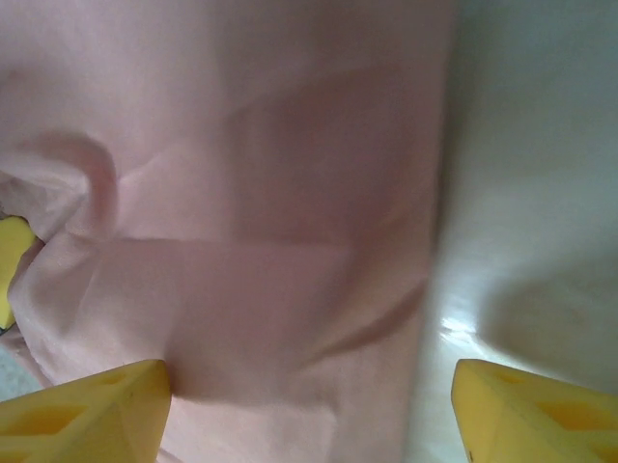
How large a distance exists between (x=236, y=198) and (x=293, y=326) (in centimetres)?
3.9

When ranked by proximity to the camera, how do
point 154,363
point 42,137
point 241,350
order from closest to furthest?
point 154,363 → point 241,350 → point 42,137

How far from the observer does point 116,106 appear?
12.3 centimetres

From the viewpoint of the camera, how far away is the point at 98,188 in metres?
0.132

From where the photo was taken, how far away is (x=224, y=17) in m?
0.096

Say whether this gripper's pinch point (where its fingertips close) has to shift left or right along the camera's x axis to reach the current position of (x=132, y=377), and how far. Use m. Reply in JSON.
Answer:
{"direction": "left", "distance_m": 0.038}

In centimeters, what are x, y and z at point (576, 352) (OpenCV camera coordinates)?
(6.2, 2.7, 8.8)

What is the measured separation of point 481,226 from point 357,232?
3.0 cm

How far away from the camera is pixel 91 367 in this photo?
125 millimetres

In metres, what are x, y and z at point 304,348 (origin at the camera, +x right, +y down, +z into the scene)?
(-0.001, 0.031, 0.103)

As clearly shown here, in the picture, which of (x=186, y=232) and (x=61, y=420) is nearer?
(x=61, y=420)

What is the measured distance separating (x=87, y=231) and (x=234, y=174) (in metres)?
0.066

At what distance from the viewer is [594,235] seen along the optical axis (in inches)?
3.07

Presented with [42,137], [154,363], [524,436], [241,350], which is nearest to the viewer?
[524,436]

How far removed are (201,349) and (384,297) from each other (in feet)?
0.178

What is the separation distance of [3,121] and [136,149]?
0.201ft

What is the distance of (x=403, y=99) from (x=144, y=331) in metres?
0.098

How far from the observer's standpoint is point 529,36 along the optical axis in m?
0.073

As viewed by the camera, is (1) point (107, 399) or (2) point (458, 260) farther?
(2) point (458, 260)

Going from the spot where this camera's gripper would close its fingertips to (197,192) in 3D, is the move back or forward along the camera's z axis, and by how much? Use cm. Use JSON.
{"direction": "forward", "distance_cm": 2.0}

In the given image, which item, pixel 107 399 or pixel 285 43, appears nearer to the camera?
pixel 107 399

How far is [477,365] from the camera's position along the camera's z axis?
85mm

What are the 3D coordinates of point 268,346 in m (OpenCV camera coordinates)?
(-0.011, 0.031, 0.105)

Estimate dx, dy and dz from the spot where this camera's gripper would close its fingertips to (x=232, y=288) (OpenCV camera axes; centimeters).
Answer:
(-2.3, -2.0, 1.6)

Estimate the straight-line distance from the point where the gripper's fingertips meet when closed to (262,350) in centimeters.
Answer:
1.8

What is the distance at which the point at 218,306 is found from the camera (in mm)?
110

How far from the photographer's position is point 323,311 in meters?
0.102
